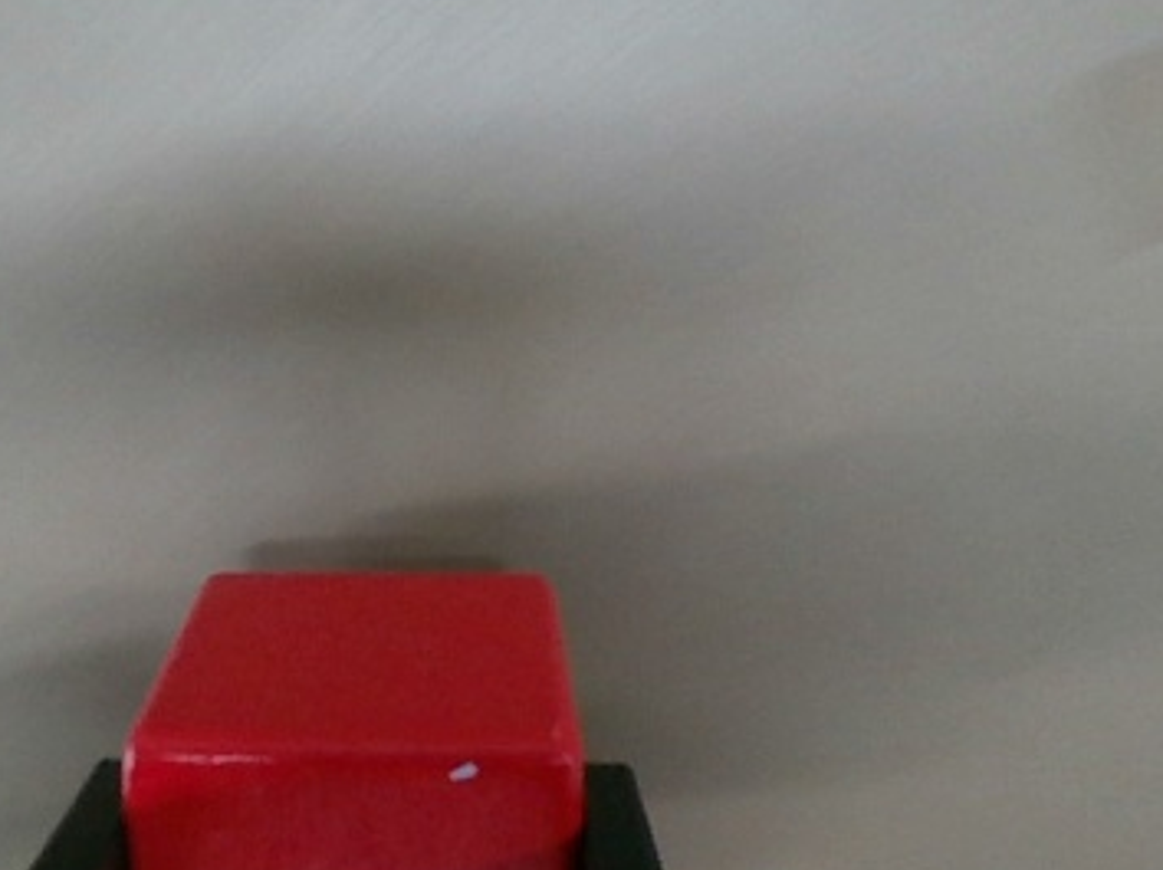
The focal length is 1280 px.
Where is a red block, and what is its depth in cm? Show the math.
Location: (353, 763)
Edge pixels: (133, 848), (573, 848)
Size in pixels = 573 − 133 = 440 px
Physical size ≈ 4.8 cm
Depth = focal length × physical size ÷ size in pixels = 1280 × 4.8 ÷ 440 = 14.0 cm
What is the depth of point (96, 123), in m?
0.19
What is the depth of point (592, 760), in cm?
21.2
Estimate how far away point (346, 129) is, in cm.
19.4
